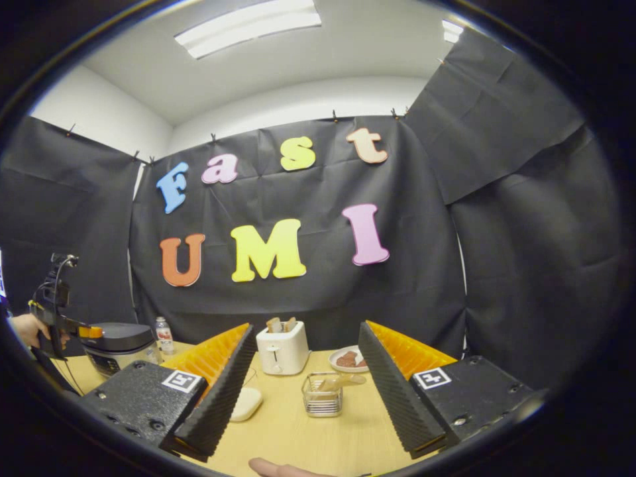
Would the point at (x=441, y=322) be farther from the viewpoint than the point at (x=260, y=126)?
no
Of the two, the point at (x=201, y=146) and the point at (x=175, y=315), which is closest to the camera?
the point at (x=175, y=315)
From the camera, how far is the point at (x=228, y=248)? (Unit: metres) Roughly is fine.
approximately 1.02 meters
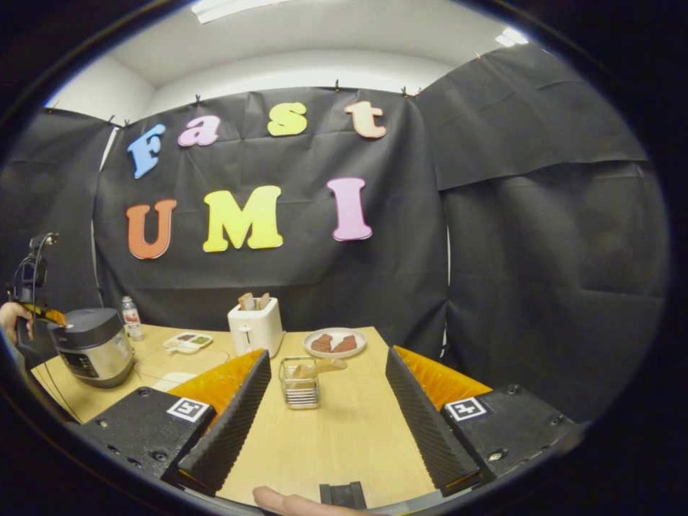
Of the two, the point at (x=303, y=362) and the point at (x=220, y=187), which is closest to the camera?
the point at (x=303, y=362)
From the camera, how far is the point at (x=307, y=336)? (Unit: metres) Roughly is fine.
approximately 0.73 meters
